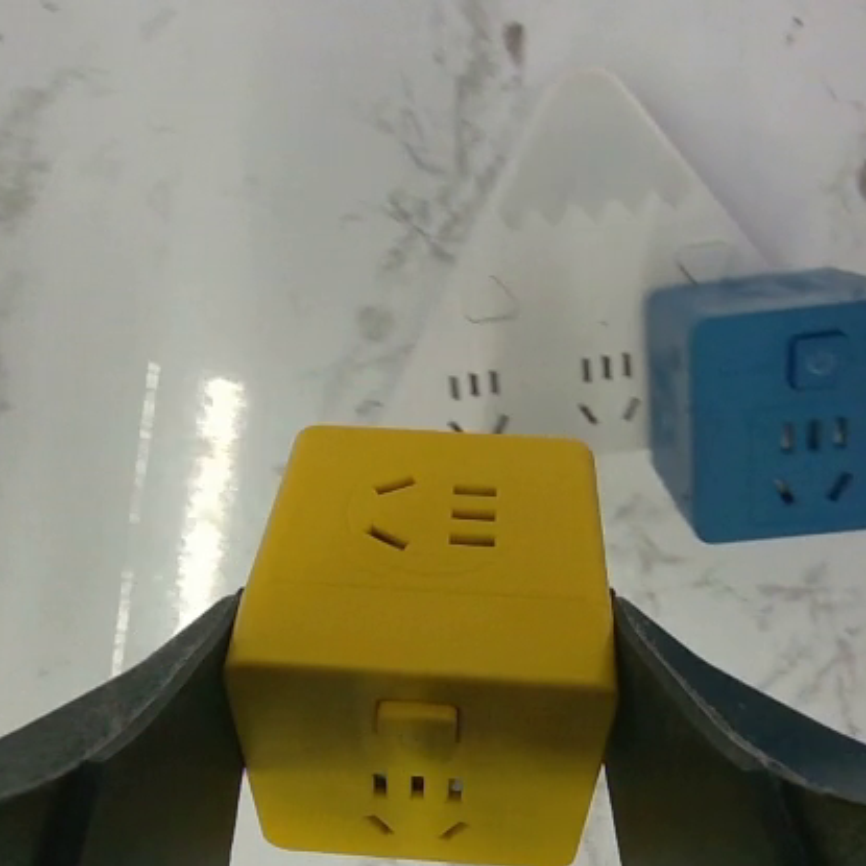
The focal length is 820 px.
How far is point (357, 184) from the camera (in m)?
0.286
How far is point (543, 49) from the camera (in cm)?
27.7
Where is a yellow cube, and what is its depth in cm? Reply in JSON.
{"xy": [422, 662], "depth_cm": 12.0}
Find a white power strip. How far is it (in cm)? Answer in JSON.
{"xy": [597, 218], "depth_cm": 24.1}
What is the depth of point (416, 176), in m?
0.284
